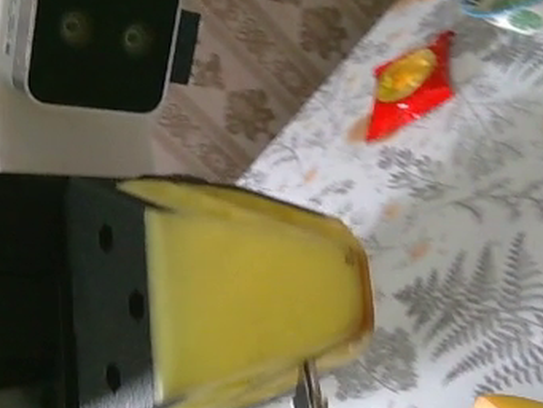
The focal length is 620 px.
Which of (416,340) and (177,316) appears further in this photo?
(416,340)

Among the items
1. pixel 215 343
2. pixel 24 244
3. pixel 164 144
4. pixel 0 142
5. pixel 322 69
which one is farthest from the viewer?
pixel 322 69

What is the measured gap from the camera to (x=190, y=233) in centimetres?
11.1

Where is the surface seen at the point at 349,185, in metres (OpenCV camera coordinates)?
(0.066, -0.016, 0.544)

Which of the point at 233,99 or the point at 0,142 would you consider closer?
the point at 0,142

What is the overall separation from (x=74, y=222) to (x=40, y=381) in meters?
0.043

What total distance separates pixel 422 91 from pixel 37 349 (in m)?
0.446

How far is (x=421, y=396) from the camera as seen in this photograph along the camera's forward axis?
352mm

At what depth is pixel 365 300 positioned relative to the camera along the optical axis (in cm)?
10.9

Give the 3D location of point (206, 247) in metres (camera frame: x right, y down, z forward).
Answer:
(-0.012, 0.008, 0.110)

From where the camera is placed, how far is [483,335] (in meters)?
0.349

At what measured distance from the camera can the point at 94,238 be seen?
0.131m

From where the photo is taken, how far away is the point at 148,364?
11.1 centimetres

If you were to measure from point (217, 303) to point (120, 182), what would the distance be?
4.3 centimetres

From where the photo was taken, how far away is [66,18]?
0.150 meters

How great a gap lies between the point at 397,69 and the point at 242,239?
50.1cm

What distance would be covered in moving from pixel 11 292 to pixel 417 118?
0.444 m

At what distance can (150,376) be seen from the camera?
110 mm

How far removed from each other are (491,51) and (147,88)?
42.5 centimetres

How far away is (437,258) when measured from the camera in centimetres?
41.3

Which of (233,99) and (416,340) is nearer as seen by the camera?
(416,340)

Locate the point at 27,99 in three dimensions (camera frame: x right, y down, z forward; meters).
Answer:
(-0.065, -0.028, 0.161)

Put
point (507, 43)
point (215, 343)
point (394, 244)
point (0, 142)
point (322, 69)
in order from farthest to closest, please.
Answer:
point (322, 69), point (507, 43), point (394, 244), point (0, 142), point (215, 343)
